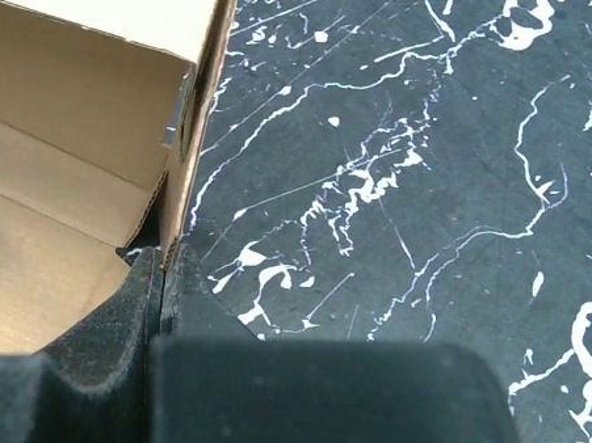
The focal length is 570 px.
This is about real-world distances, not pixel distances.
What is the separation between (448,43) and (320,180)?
0.097m

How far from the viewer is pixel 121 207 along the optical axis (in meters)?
0.213

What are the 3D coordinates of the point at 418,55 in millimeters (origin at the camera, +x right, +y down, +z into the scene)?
(56, -78, 276)

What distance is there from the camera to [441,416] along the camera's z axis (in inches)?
1.32

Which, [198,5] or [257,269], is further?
[257,269]

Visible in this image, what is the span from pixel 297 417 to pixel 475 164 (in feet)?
0.775

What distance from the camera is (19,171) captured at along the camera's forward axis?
20.2 cm

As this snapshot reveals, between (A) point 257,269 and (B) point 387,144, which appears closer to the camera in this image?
(A) point 257,269

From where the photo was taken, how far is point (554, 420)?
21.5 centimetres

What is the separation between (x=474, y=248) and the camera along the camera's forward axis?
23.8cm

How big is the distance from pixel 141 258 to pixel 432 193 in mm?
151

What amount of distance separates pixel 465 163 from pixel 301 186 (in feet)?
0.229

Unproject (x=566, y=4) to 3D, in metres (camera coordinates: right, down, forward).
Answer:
(0.129, -0.105, 0.294)

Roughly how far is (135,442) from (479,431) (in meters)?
0.030

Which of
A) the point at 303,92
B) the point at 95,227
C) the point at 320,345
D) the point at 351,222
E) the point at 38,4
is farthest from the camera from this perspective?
the point at 303,92

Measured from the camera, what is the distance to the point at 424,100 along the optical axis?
265 mm

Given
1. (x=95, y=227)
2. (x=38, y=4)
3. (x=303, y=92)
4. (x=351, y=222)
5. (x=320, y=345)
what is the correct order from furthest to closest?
(x=303, y=92)
(x=351, y=222)
(x=95, y=227)
(x=38, y=4)
(x=320, y=345)

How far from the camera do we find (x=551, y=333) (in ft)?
0.744

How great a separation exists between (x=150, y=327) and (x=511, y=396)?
6.56 inches

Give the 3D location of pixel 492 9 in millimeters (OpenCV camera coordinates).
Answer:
(94, -103, 290)

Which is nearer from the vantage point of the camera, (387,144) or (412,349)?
(412,349)

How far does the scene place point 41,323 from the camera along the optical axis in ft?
0.653

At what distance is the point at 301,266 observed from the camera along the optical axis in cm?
22.9
